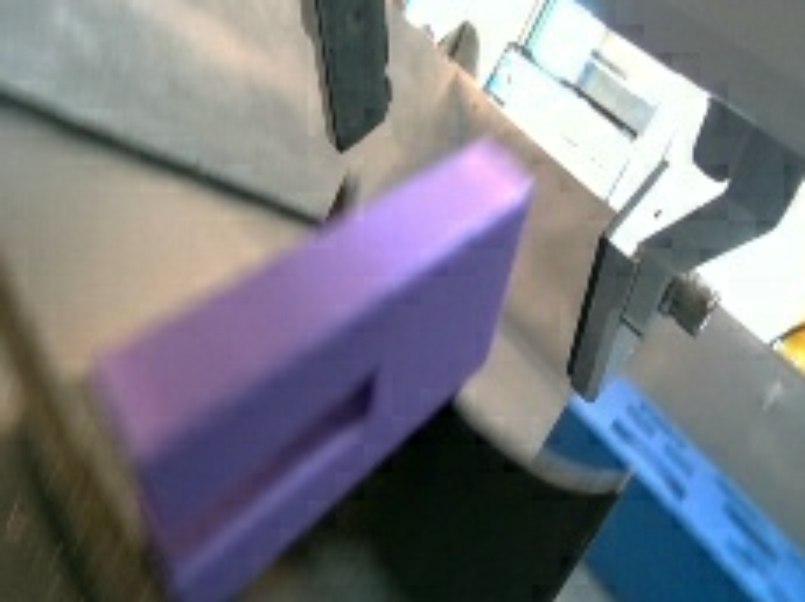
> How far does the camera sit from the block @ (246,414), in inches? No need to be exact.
Estimated at 4 in.
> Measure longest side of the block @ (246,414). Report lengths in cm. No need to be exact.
It measures roughly 10 cm.
